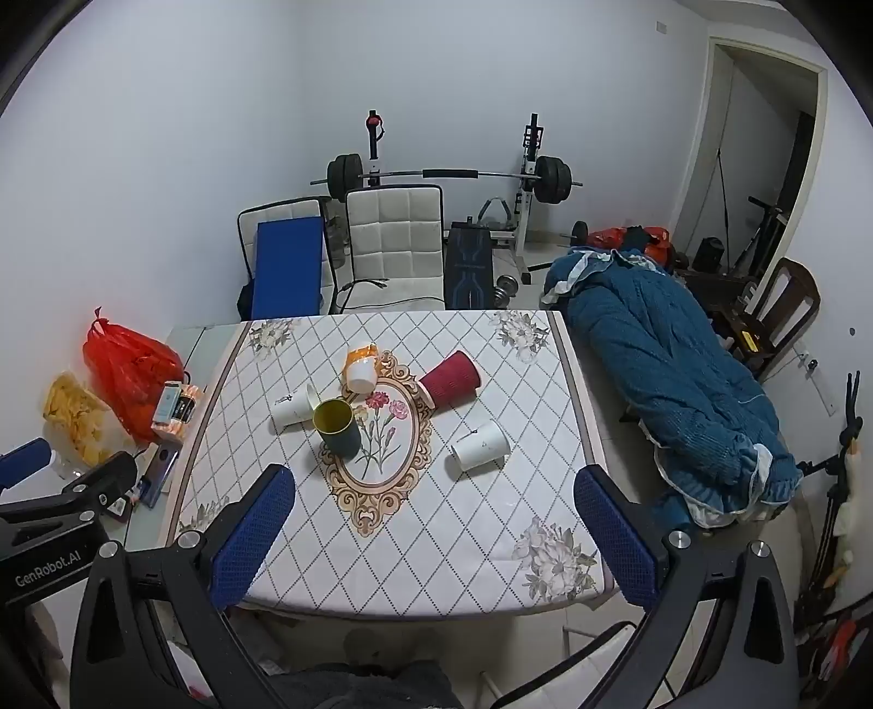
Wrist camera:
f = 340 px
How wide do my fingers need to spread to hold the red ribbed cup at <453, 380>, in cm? The span of the red ribbed cup at <453, 380> from edge to edge is 7.5 cm.
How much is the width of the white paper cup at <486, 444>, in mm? A gripper closing on the white paper cup at <486, 444> needs an opening of about 58 mm.
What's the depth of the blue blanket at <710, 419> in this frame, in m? From the lens, the blue blanket at <710, 419> is about 0.914 m away.
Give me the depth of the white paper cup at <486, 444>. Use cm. In this image, the depth of the white paper cup at <486, 444> is roughly 55.1 cm.
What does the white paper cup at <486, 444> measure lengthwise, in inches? The physical length of the white paper cup at <486, 444> comes to roughly 3.6 in.
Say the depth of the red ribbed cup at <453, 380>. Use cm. The distance from the camera to the red ribbed cup at <453, 380> is 63.2 cm.
